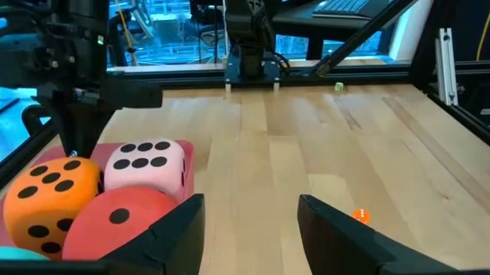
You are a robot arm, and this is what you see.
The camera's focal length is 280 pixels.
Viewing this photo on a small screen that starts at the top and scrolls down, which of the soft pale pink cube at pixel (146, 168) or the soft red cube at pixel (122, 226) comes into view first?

The soft pale pink cube

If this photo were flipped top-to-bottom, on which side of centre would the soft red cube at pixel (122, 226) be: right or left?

Left

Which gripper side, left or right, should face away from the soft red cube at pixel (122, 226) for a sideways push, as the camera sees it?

Right

